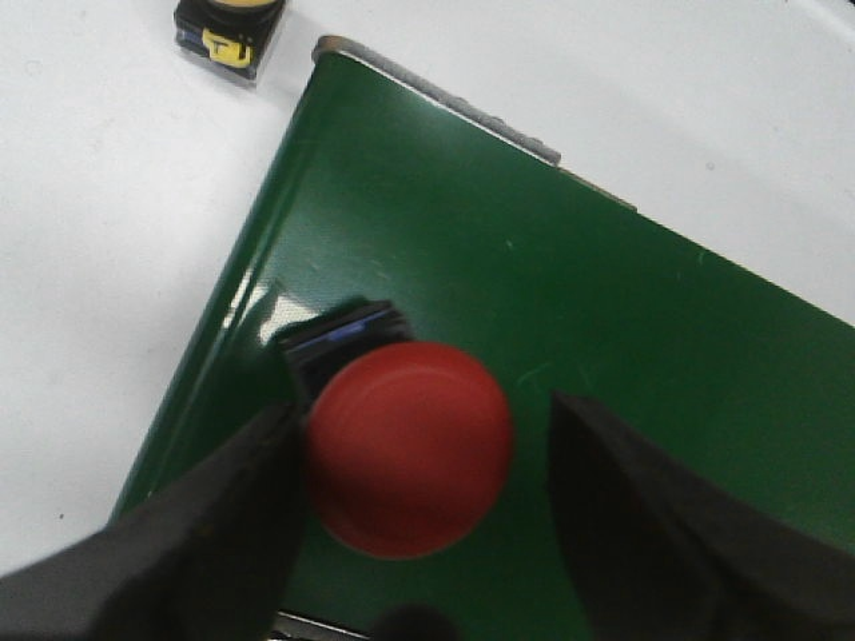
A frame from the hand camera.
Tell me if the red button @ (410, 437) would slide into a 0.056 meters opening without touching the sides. Yes
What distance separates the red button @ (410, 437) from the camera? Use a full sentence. The red button @ (410, 437) sits 0.110 meters from the camera.
